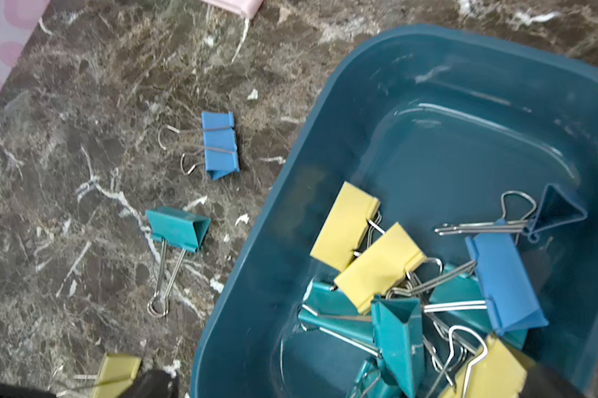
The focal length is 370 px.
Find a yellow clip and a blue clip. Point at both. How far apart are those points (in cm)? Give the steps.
Yellow clip: pixel (356, 206), depth ≈ 24.0 cm
Blue clip: pixel (217, 124), depth ≈ 30.7 cm
Difference in the image plane ≈ 12.8 cm
Depth difference = 30.7 - 24.0 = 6.7 cm
Total distance = √(difference in the image plane² + depth difference²) = √(12.8² + 6.7²) = 14.4 cm
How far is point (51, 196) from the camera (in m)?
0.379
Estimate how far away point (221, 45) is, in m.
0.348
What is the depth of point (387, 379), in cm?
21.2
